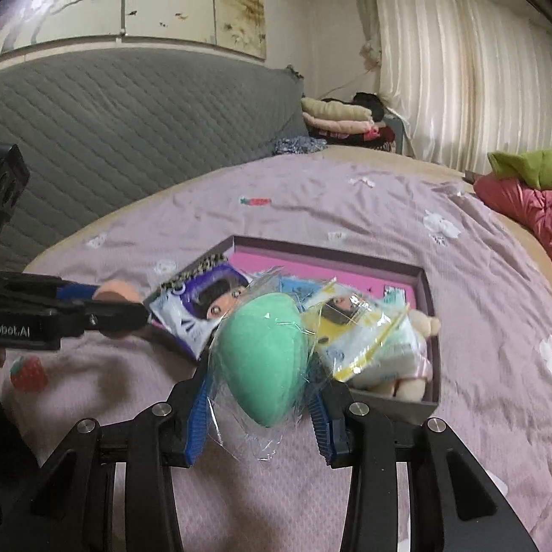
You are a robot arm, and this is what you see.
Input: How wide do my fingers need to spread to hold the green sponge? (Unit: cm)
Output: 3.8
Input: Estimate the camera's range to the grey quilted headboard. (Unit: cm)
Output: 54.5
